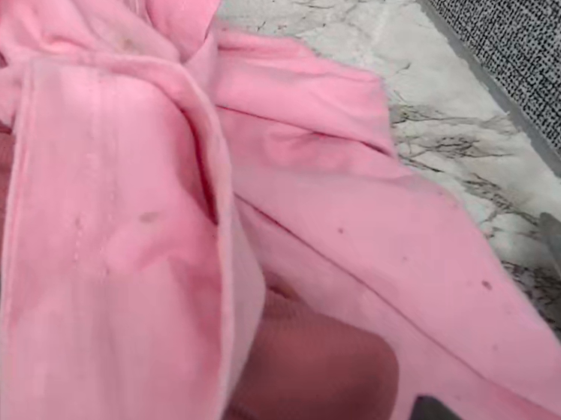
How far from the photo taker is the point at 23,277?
9.5 cm

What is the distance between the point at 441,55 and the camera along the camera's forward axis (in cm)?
33.3

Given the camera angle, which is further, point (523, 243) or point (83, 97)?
point (523, 243)

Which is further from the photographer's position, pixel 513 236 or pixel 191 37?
pixel 513 236

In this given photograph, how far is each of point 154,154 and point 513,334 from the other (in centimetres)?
14.6

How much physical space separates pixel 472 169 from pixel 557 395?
11.0 centimetres

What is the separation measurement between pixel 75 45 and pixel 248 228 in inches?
3.54

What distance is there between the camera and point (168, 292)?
0.11 metres

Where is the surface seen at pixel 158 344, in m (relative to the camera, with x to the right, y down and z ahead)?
(-0.026, 0.026, 0.105)

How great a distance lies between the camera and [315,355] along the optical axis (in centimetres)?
13.6

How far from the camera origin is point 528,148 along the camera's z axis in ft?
0.97

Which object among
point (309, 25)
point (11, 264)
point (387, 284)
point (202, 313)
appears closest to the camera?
point (11, 264)

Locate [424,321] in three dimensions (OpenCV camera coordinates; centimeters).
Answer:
(4.8, 3.5, 20.3)

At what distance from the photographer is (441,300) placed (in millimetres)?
206

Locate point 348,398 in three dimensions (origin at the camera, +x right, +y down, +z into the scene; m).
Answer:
(0.014, 0.042, 0.137)

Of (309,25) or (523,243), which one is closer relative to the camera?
(523,243)

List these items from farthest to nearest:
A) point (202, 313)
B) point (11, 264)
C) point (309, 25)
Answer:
point (309, 25) > point (202, 313) > point (11, 264)

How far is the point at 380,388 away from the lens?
13.9cm

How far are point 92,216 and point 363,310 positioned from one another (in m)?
0.12

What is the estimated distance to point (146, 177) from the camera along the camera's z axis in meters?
0.12

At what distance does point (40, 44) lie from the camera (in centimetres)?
15.3

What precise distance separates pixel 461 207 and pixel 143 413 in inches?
6.28

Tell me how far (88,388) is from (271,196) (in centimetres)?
11.8
